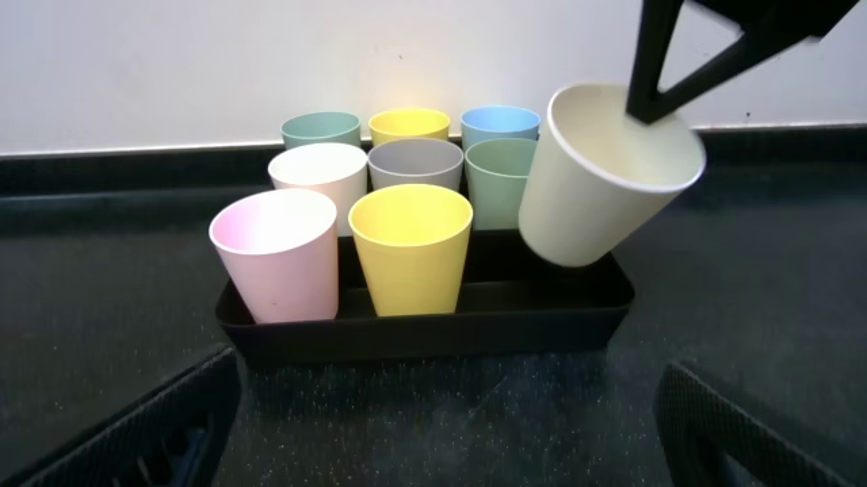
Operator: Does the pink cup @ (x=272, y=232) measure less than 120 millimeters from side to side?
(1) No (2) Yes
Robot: (2) Yes
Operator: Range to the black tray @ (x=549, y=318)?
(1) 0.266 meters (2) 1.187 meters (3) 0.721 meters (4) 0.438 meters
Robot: (1) 0.266 meters
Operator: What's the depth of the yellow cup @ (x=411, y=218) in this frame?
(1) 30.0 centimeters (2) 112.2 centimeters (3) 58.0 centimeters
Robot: (1) 30.0 centimeters
